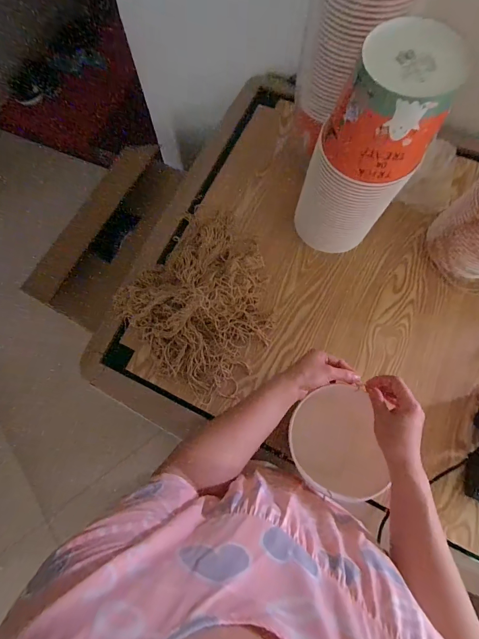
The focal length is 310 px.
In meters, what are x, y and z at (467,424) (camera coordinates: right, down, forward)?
(0.418, 0.192, 0.608)

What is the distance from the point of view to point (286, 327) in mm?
660

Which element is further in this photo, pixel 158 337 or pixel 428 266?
pixel 428 266

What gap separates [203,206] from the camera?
28.97 inches

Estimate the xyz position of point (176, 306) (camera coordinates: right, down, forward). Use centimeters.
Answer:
(-12.5, -2.6, 60.3)

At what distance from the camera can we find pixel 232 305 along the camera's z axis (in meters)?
0.629

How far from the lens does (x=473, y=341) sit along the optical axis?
65.8cm

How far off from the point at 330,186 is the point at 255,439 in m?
0.498

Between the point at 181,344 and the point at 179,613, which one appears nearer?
the point at 179,613

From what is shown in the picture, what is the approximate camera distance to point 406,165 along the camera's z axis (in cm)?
45.8

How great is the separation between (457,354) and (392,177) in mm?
394

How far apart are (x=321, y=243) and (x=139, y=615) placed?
659mm

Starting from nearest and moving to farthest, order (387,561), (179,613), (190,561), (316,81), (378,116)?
(179,613) → (190,561) → (387,561) → (378,116) → (316,81)

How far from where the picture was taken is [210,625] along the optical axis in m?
0.211

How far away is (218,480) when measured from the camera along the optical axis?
422 millimetres

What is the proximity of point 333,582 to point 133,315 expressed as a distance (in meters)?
0.514

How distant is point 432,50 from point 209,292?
0.466m

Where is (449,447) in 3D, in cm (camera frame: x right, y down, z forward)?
(38.0, 23.1, 60.2)

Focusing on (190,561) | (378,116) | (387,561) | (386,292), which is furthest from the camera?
(386,292)

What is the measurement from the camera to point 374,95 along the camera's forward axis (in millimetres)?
382

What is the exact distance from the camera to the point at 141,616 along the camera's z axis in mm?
198

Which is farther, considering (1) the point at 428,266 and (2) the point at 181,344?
(1) the point at 428,266

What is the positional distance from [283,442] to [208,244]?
420 millimetres
